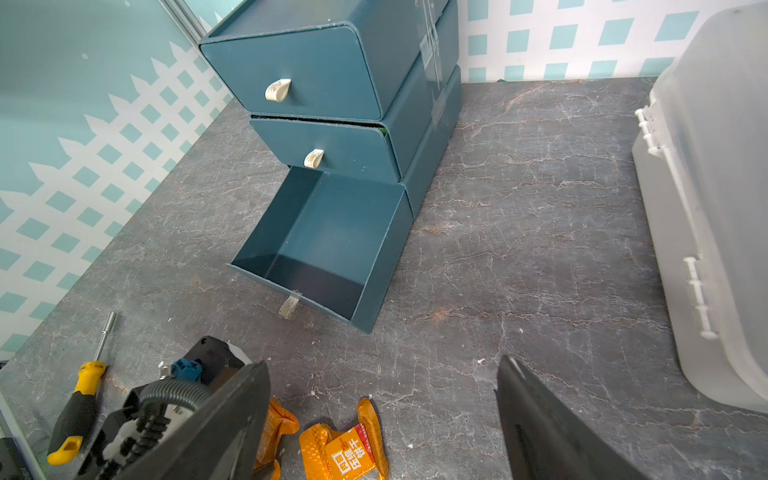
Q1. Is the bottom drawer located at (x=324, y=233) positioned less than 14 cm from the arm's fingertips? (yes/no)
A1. no

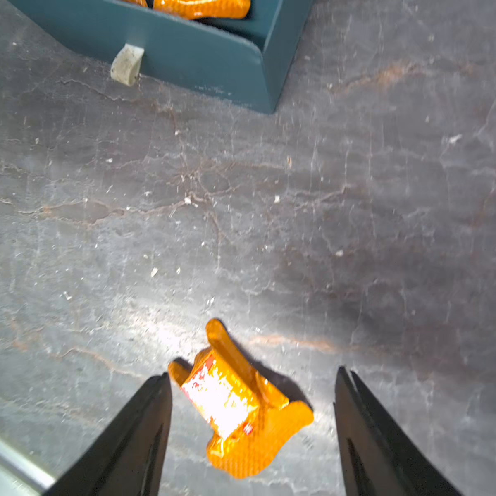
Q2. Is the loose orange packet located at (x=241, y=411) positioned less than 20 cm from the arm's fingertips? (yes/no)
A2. yes

